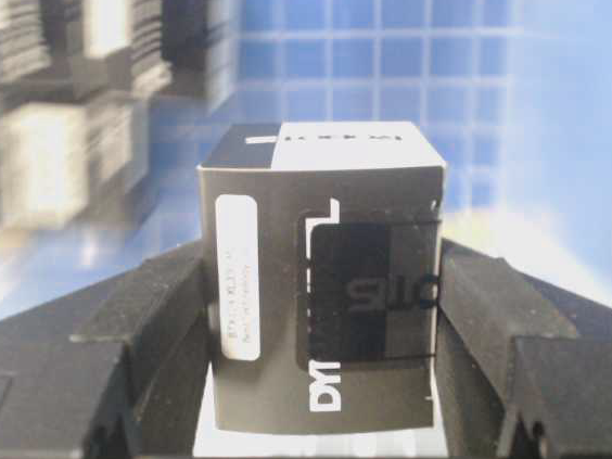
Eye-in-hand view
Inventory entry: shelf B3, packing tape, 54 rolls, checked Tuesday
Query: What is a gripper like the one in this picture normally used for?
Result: Grasping and moving objects
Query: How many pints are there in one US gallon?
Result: 8 pints
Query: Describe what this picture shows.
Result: A gripper's dark jaws are on either side of a dark box with white lettering and a white label, with a blurry blue grid surface and other items in the background.
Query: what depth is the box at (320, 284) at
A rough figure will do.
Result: Approximately 13 cm
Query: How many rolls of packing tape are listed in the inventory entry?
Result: 54 rolls
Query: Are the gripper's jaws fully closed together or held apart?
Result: Held apart, around an object
